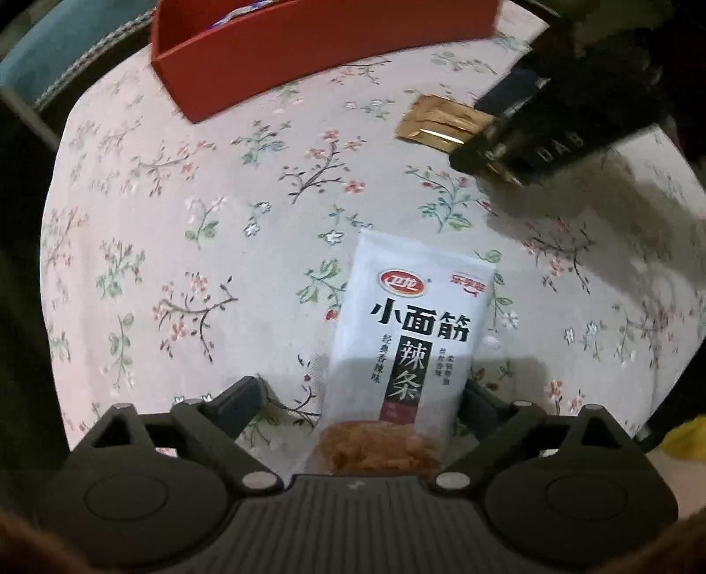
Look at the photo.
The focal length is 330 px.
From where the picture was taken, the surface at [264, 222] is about 173 mm away.
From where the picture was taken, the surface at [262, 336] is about 158 mm away.
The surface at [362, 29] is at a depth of 175 mm.
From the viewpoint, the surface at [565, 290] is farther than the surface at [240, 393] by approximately 35 mm.
